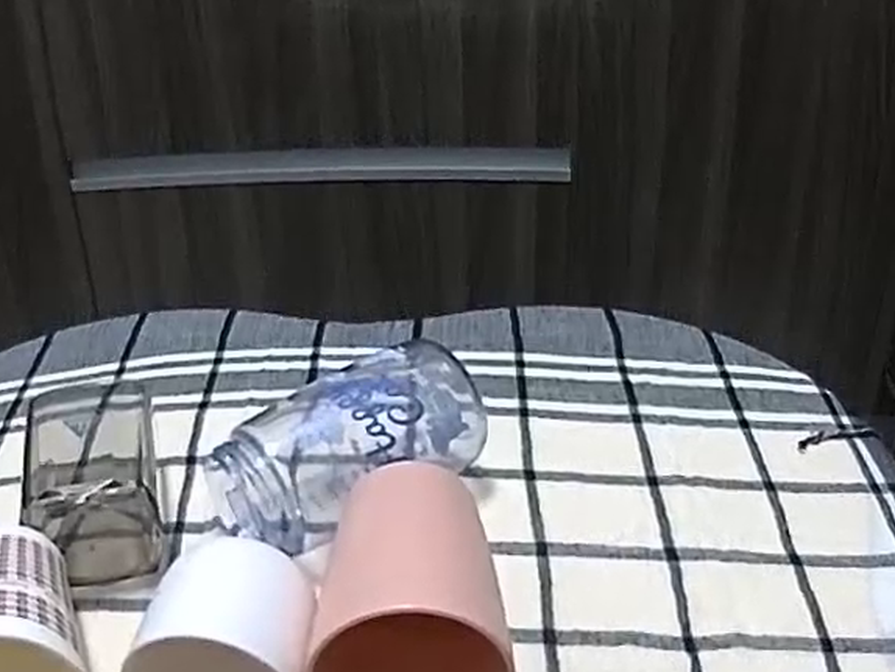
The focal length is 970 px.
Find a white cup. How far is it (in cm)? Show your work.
Position in the image: (219, 660)
Opposite edges: (136, 637), (307, 655)
Size in the image = sqrt((307 - 136)**2 + (655 - 637)**2) = 172 px
Actual size ~ 6.0 cm
Distance from the camera = focal length * actual size / size in the image = 970 * 6.0 / 172 = 33.8 cm
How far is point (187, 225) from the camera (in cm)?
110.5
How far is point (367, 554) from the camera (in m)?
0.35
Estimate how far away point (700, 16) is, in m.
0.91
